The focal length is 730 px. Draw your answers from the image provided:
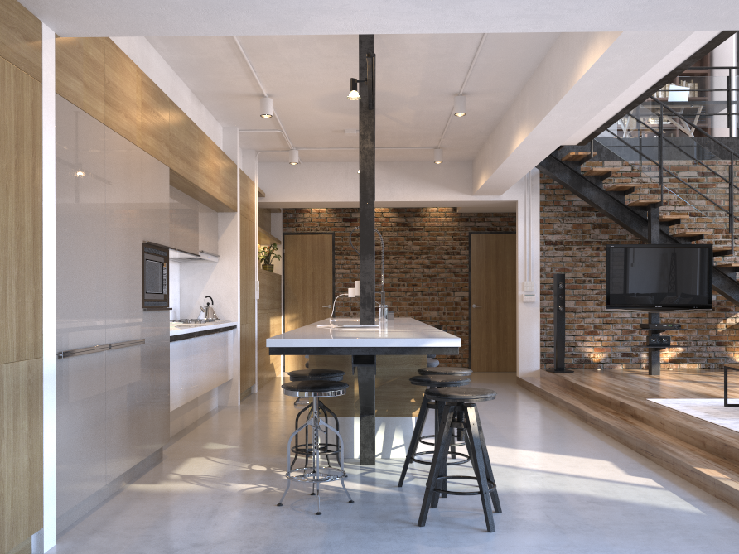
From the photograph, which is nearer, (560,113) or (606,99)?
(606,99)

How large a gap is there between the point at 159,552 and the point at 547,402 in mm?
5455

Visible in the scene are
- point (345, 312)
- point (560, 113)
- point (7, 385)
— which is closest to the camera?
point (7, 385)

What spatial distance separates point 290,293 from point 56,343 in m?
7.97

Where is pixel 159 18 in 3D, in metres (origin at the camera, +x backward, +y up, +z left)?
(-3.10, 1.08, 0.88)

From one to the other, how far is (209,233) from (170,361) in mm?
2204

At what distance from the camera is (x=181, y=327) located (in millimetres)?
5729

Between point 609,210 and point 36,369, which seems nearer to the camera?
point 36,369

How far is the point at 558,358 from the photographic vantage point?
898 centimetres

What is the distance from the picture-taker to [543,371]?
918cm

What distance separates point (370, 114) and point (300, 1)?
1.90 m

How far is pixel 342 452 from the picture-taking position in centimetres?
384

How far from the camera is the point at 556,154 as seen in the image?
8.93 metres

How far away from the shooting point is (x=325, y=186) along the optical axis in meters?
9.48

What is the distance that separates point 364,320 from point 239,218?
3319mm

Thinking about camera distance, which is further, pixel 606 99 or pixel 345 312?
pixel 345 312

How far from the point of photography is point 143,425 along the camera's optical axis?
174 inches

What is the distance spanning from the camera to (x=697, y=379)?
8.08 m

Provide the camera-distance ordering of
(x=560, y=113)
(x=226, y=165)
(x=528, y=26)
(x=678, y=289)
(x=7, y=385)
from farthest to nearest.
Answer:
(x=678, y=289), (x=226, y=165), (x=560, y=113), (x=528, y=26), (x=7, y=385)

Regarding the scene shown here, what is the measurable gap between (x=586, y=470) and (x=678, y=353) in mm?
5441

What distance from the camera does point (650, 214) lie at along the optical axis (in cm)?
864

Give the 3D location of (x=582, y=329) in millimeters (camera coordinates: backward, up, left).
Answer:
(-9391, -667, -2709)

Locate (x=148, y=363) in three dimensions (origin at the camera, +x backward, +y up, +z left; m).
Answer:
(-4.53, -0.54, 1.37)
